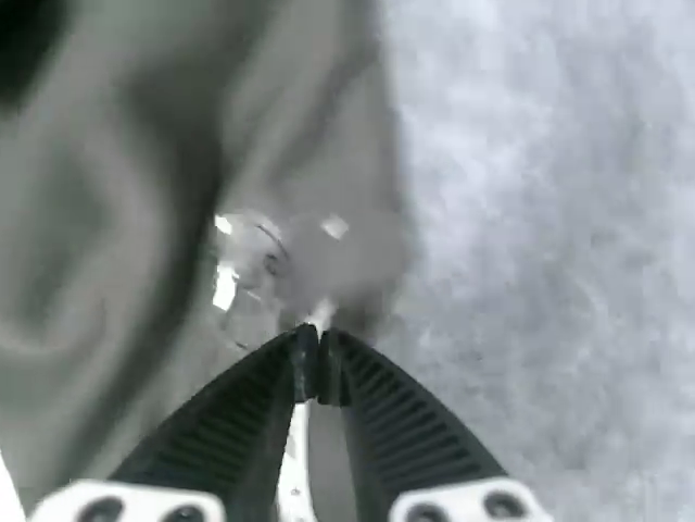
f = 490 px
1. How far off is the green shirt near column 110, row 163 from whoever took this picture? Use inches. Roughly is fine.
Approximately 4 in.
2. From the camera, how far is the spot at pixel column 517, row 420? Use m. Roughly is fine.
Around 0.15 m.
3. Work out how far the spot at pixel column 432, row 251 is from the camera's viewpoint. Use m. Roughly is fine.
Around 0.14 m.
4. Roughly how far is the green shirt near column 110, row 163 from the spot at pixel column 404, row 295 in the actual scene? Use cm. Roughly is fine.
About 8 cm apart.
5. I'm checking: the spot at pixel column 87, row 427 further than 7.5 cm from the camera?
yes
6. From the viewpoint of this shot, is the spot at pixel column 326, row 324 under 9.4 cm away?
no
